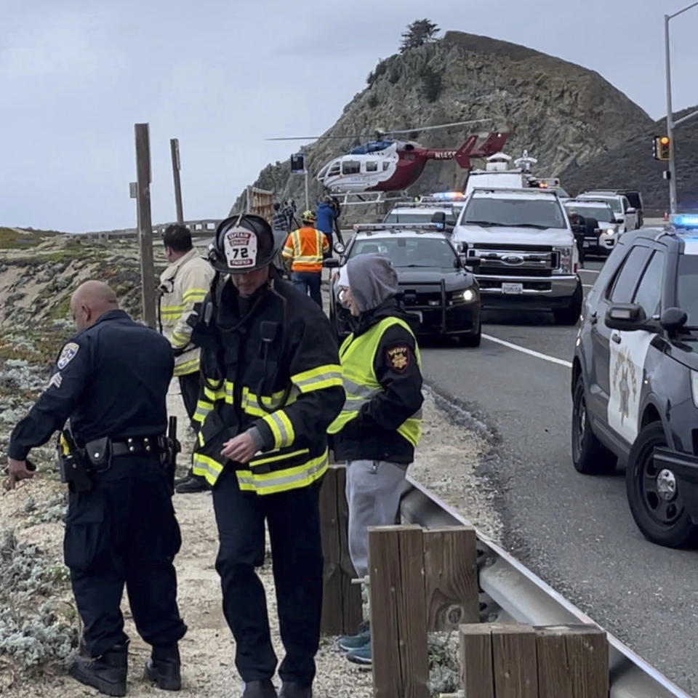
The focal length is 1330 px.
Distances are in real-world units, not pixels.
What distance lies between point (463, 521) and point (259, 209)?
1421 centimetres

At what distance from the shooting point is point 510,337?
2025 centimetres

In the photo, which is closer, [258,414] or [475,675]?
[475,675]

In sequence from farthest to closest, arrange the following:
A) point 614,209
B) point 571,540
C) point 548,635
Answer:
point 614,209 > point 571,540 > point 548,635

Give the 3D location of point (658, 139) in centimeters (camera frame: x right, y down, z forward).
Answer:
(988, -670, 4253)

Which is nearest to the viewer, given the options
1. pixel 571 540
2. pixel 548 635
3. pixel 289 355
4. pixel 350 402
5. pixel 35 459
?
pixel 548 635

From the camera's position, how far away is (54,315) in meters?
31.7

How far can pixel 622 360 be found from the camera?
8.78 m

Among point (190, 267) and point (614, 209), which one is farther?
point (614, 209)

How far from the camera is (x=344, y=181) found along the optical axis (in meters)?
71.9

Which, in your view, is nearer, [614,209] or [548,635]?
[548,635]

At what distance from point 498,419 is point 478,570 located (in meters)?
7.84

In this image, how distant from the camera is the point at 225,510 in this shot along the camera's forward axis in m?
4.94

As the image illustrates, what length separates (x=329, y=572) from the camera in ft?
19.7

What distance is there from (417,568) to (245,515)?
69cm

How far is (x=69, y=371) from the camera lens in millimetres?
5449

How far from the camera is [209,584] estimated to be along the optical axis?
7.09 m

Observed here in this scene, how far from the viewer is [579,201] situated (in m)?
44.2

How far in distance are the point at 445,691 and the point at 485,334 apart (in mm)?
15769

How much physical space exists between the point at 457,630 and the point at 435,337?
14251 mm

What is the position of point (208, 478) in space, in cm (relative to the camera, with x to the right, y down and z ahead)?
(-52, 48, 496)

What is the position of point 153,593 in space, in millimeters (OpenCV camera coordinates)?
(-830, 1040, 5660)

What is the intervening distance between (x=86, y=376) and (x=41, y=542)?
116 inches
